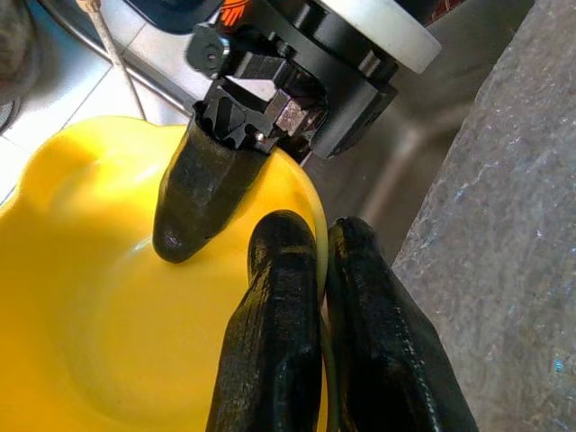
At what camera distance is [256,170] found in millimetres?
118

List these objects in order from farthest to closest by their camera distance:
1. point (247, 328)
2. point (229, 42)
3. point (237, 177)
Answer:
point (237, 177) → point (229, 42) → point (247, 328)

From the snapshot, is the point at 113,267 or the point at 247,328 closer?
the point at 247,328

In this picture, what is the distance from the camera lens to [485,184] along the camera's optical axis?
0.503 feet

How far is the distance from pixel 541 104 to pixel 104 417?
207 mm

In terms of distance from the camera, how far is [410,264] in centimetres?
16.4

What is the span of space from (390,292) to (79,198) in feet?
0.437

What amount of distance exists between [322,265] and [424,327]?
0.092 ft

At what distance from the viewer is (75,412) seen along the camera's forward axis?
0.398 feet

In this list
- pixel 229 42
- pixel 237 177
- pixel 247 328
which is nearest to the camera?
pixel 247 328

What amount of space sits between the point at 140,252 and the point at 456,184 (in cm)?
14.4

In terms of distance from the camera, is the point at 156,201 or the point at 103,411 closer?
the point at 103,411

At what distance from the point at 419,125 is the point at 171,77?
0.380 metres

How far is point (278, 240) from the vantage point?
8.2cm

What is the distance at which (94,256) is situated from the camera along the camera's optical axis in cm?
14.8

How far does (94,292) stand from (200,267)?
4.4 cm

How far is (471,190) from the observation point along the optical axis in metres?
0.158

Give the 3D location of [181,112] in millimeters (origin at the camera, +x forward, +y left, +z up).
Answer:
(534, 163, 151)

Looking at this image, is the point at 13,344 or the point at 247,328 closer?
the point at 247,328

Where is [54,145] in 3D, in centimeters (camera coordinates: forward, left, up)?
(14.0, 9.2, 2.7)

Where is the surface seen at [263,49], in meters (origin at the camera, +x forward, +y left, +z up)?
(0.095, 0.007, 0.043)

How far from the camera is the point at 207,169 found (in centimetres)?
11.8

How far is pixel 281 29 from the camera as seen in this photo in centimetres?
9.0
